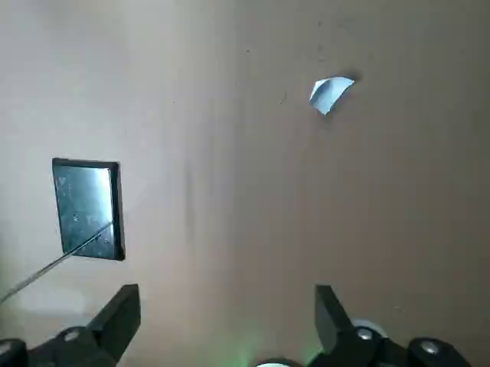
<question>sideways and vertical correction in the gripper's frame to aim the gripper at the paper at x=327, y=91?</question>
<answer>right by 5.6 inches, then up by 6.7 inches</answer>
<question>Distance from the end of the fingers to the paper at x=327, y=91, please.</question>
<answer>16.6 inches</answer>
